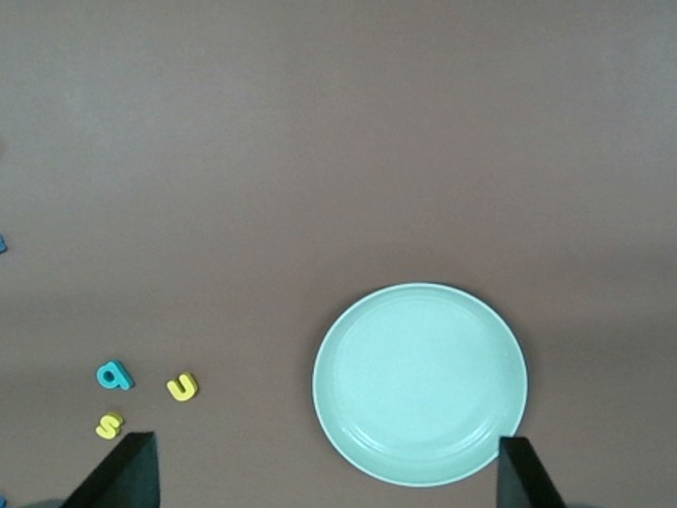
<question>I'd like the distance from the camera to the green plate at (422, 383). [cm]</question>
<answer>55.6 cm or so.</answer>
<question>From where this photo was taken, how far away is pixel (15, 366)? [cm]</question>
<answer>Somewhere near 59.8 cm.</answer>
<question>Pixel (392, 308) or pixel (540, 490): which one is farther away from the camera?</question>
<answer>Probably pixel (392, 308).</answer>
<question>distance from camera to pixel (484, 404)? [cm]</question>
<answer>Somewhere near 55.0 cm.</answer>
